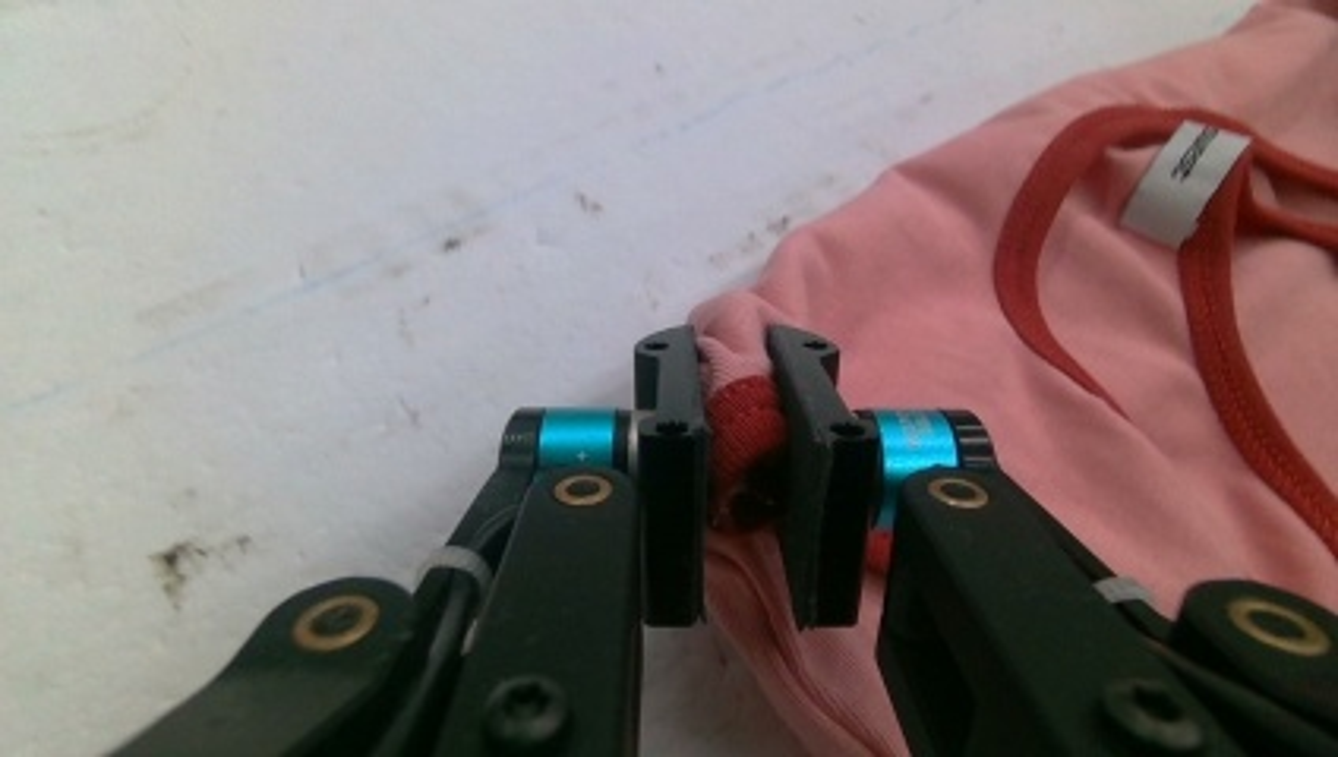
What does the small white label at (x=1197, y=159) measure across, in cm? 1.4
Checking: how far is the fabric from my camera right now, in cm? 14.9
Let me know the length of the small white label at (x=1197, y=159). Answer in cm. 3.1
